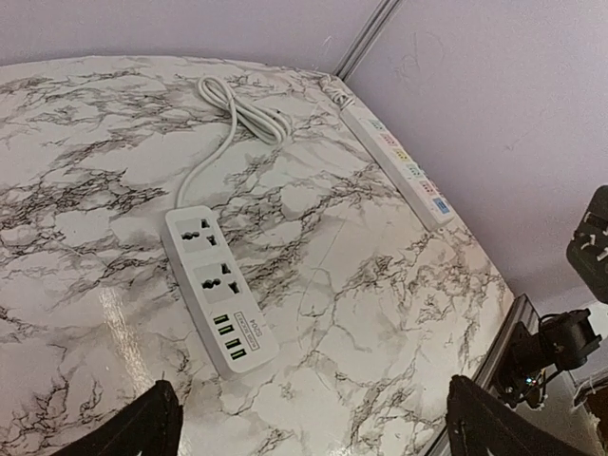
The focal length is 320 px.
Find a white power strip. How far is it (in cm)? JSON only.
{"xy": [231, 325], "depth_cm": 24.6}
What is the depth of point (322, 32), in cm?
65.3
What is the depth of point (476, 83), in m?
0.584
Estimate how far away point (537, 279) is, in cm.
58.1
